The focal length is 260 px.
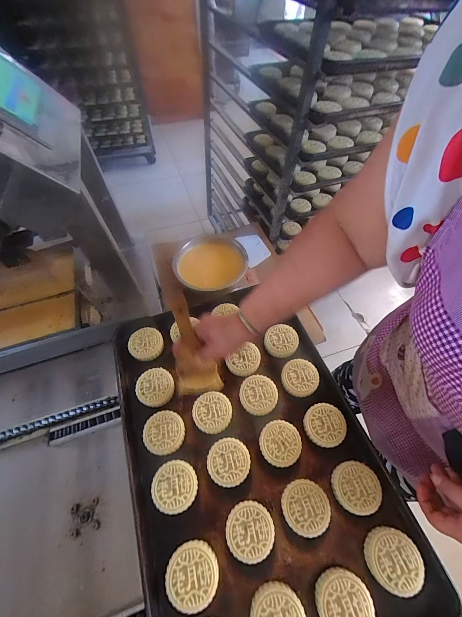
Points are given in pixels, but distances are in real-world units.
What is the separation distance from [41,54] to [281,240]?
5.978ft

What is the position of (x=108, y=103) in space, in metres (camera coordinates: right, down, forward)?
(-0.962, -1.608, 2.047)

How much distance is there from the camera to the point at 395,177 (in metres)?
0.23

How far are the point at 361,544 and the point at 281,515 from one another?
123 millimetres

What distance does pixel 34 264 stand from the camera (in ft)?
1.82

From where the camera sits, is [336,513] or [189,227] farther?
[189,227]

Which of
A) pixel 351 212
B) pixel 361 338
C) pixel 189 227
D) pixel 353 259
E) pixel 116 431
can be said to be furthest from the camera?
pixel 189 227

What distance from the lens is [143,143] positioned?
7.302ft

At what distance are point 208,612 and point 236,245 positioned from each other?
787 millimetres

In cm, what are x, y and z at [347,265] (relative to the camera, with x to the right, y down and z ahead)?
(17.1, -6.3, 38.3)

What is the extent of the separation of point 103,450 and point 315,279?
486mm

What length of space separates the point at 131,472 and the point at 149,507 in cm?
6.6

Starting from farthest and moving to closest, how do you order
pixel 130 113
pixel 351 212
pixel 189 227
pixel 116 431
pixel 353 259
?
pixel 130 113 > pixel 189 227 > pixel 116 431 > pixel 353 259 > pixel 351 212

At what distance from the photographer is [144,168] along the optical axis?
2224 millimetres

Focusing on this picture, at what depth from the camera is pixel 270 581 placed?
371 millimetres

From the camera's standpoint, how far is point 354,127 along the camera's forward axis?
82.8 cm

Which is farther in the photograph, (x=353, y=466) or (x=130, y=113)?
(x=130, y=113)

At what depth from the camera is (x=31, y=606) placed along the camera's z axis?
386 mm

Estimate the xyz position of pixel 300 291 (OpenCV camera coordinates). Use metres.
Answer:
(0.104, -0.026, 0.392)

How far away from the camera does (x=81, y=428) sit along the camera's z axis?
494 millimetres

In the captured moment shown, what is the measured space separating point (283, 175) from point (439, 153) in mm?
655

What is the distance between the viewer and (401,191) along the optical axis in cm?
22.7

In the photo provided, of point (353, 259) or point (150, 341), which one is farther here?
point (150, 341)
